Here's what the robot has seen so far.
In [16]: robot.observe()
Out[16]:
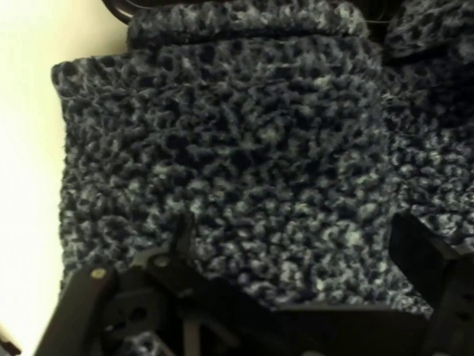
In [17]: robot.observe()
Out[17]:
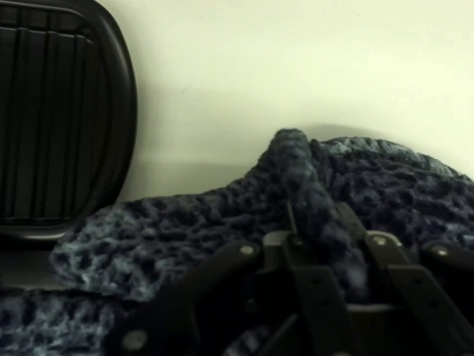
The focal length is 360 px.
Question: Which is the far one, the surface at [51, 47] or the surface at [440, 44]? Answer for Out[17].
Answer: The surface at [440, 44].

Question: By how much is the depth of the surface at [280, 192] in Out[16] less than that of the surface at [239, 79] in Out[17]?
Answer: 0.073 m.

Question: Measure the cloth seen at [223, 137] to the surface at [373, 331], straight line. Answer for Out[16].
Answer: ~0.125 m.

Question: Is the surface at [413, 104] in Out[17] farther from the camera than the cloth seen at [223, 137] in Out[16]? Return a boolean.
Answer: True

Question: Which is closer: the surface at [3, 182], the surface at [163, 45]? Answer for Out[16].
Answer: The surface at [163, 45].

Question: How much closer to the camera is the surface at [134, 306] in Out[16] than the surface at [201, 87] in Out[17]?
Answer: 0.148 m.

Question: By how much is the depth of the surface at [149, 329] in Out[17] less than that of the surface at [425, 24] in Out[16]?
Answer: 0.155 m.

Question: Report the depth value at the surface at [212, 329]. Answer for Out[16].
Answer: ~0.087 m.

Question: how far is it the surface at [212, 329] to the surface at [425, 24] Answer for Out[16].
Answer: ~0.242 m.

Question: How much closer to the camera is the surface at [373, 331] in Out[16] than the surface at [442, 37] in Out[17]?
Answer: 0.201 m.

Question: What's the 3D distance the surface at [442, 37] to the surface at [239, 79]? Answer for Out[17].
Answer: ~0.173 m.

